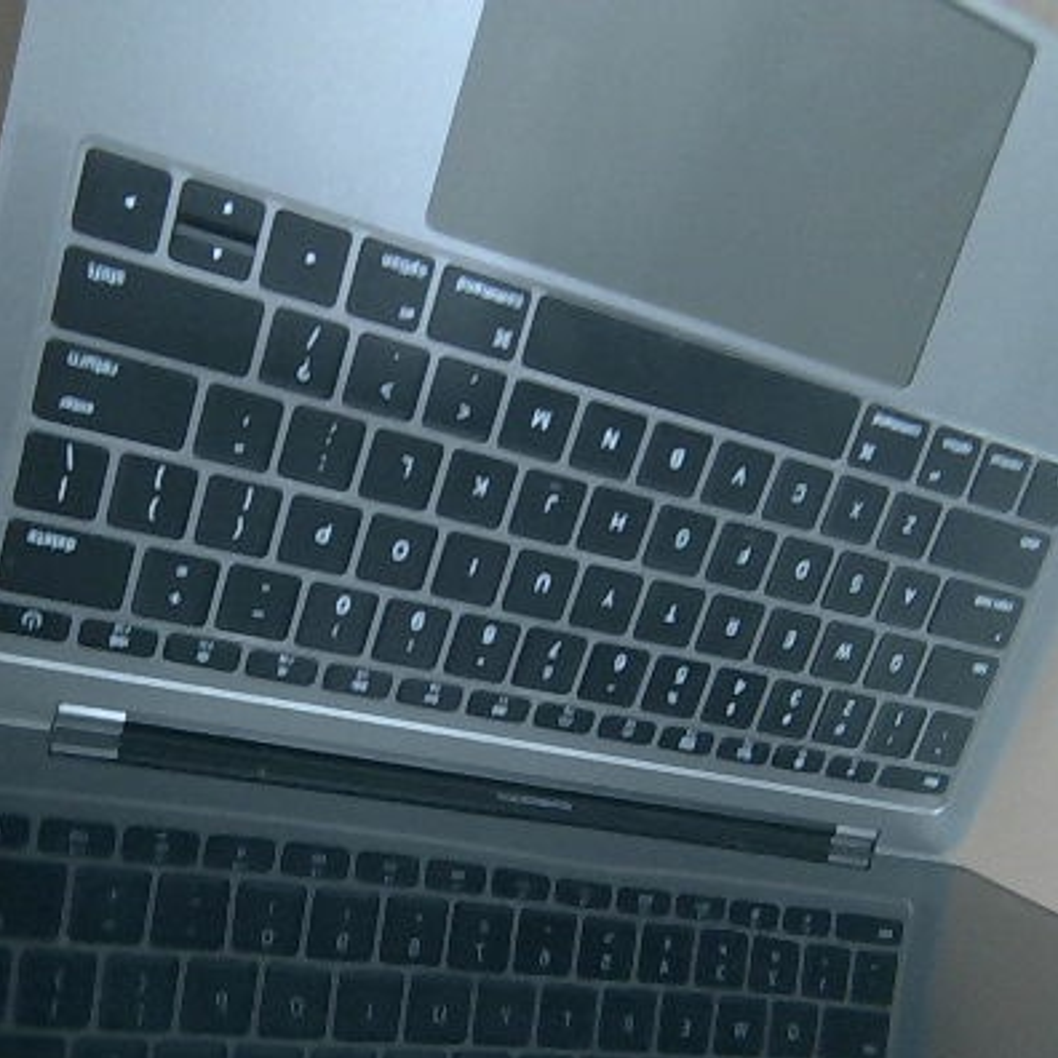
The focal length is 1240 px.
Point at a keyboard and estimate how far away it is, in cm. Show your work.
Pixel: (343, 468)
Edge pixels: (485, 734), (584, 307)
Size in the image = sqrt((584 - 485)^2 + (734 - 307)^2) = 438 px
Actual size: about 10.4 cm
Depth = focal length * actual size / size in the image = 1240 * 10.4 / 438 = 29.4 cm
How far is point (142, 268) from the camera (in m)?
0.25
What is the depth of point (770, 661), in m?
0.33
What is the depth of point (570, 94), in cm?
27.0
